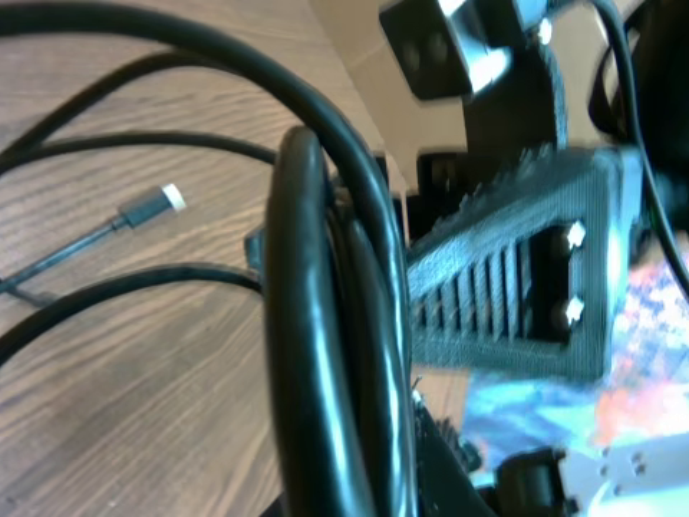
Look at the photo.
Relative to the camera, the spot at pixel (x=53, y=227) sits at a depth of 30.5 cm.
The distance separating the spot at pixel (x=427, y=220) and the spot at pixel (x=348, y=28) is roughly 77.8 cm.
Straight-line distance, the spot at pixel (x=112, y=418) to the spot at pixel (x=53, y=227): 12.3 cm.
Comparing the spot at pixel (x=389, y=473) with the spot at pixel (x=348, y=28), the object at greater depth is the spot at pixel (x=348, y=28).
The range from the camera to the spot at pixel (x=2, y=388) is 24.9 cm.
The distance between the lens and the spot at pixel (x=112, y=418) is 28.6 cm.
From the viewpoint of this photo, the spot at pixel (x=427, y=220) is 22.0 cm away.
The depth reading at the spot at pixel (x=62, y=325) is 28.5 cm.
